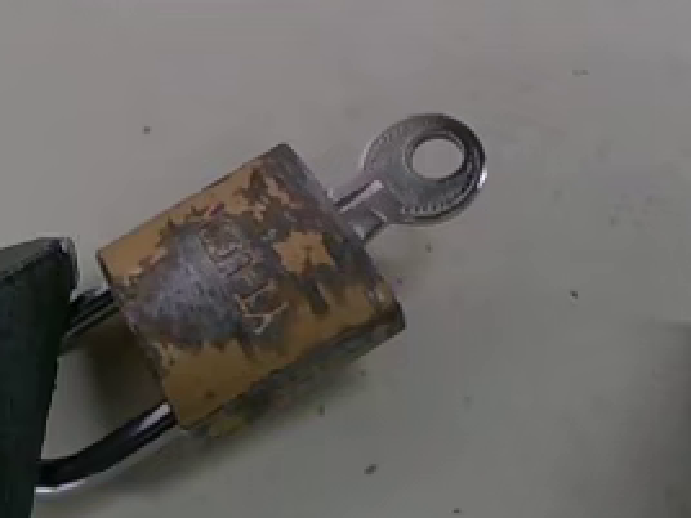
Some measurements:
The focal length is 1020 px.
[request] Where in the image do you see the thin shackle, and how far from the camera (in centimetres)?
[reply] column 99, row 460, 10.3 cm
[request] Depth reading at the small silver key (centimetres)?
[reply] ~11.6 cm
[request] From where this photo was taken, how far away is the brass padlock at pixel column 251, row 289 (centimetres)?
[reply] ~9.6 cm
